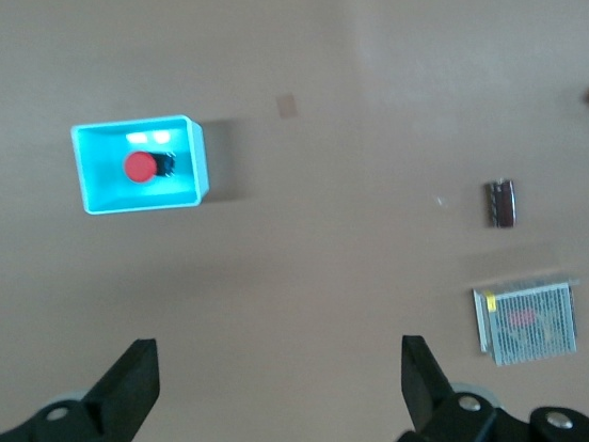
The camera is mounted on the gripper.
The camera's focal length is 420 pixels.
Q1. How much should the hand move up or down, in its own frame, to line up with the box at (145, 205)? Reply in plain English.
A1. Looks like 0.5 inches up.

Q2. the move, not forward, that aims the claw at the button at (140, 166)? Reply in plain English.
A2. Correction is 7.5 inches to the left and 2.5 inches up.

Q3. How far should the hand move laterally to line up with the box at (145, 205)? Reply in plain English.
A3. About 7.7 inches to the left.

